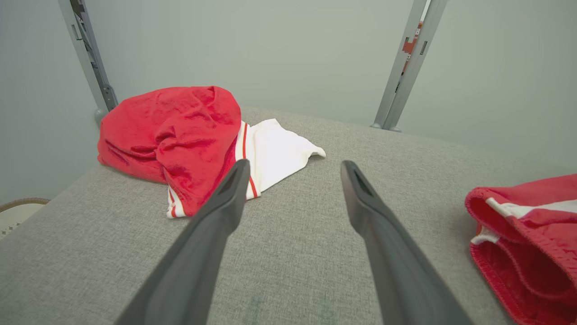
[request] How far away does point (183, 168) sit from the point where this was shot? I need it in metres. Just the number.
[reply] 0.223
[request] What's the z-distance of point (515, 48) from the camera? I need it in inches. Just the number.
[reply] 21.2
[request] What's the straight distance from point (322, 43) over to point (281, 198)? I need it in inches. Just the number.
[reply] 21.1
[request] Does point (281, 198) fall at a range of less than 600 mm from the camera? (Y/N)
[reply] Y
